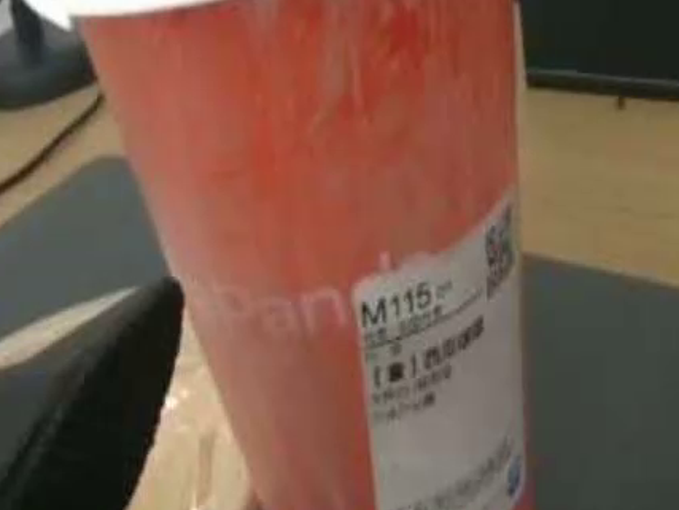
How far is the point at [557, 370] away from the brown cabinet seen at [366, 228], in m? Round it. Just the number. Can't see any brown cabinet
